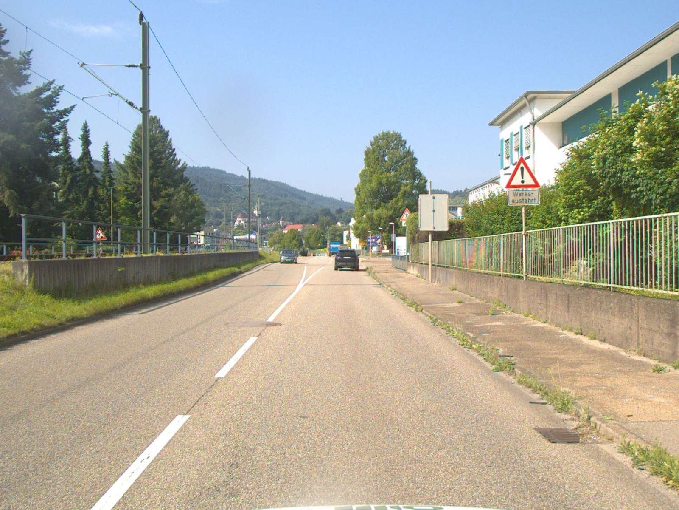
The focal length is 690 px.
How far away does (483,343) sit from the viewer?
36.1ft

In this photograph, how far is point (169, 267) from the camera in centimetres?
2872

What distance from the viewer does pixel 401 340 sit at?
1228cm

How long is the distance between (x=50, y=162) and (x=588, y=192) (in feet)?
159

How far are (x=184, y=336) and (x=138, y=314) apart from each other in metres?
4.60

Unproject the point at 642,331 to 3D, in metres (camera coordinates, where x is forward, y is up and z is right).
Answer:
(9.60, -1.03, 4.28)

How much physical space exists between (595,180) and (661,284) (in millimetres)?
5204

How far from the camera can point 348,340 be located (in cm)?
1215

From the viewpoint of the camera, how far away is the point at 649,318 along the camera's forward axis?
935 cm

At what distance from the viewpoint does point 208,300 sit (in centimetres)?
2145

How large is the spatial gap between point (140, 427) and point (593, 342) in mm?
7584

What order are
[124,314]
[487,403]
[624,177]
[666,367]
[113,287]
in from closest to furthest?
[487,403]
[666,367]
[624,177]
[124,314]
[113,287]

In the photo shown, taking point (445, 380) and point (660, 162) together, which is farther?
point (660, 162)

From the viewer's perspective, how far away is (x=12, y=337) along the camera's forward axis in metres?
11.2

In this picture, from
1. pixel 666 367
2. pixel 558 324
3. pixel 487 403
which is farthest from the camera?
pixel 558 324

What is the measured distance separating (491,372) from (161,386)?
418cm

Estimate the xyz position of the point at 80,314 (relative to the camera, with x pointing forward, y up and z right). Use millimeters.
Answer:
(14286, -1174, -5354)

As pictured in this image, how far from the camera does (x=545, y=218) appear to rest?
1731 centimetres

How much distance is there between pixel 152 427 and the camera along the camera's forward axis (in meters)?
6.01

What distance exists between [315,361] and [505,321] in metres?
6.10

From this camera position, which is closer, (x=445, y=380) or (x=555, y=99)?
(x=445, y=380)

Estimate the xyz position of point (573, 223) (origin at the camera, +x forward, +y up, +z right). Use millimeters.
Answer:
(14499, 630, 4984)

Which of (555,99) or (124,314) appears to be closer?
(124,314)
